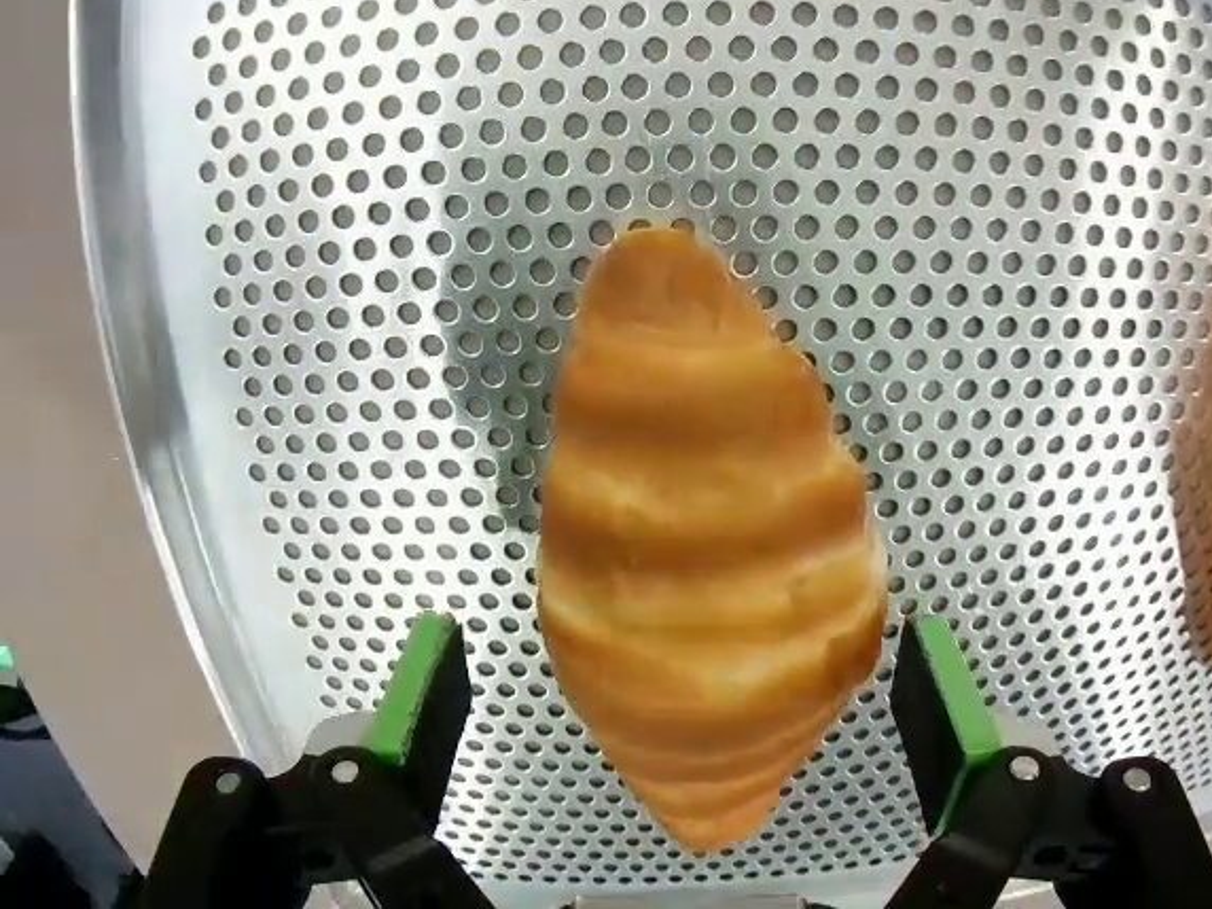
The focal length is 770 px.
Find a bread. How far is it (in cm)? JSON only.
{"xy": [713, 581], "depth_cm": 12.2}
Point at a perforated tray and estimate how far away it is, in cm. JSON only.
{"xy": [1013, 145], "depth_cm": 13.8}
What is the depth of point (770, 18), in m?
0.131
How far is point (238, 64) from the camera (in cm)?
12.8
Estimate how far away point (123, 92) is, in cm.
12.7
